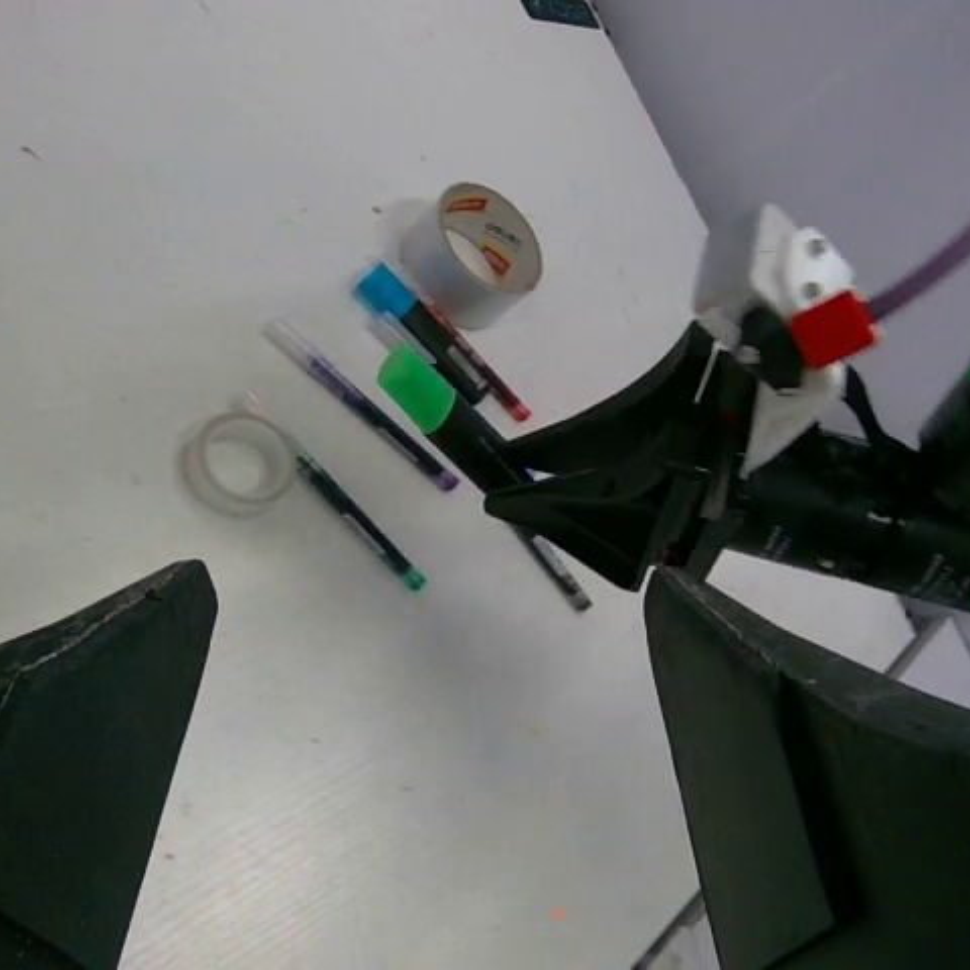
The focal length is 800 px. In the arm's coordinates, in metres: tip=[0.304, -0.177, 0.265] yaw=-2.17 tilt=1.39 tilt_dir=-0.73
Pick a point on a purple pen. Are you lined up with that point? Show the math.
Purple pen: at (292, 344)
Where the gripper would land, going straight down: (115, 746)
Offset right in the picture ≈ 0.051 m
Offset up in the picture ≈ 0.221 m
Picture right, in the arm's axes = (cos(yaw), sin(yaw)) = (cos(-2.17), sin(-2.17)) = (-0.564, -0.826)
Picture up, in the arm's axes = (-sin(yaw), cos(yaw)) = (0.826, -0.564)
Move = offset right · picture right + offset up · picture up = 0.051 · (-0.564, -0.826) + 0.221 · (0.826, -0.564) = (0.154, -0.167) m
Goal = tip + move = (0.304, -0.177) + (0.154, -0.167) = (0.458, -0.344) m
Distance to move = √(0.154² + (-0.167)²) = 0.227 m
Lined up (within 0.02 m)? 0.227 ≥ 0.02, so no
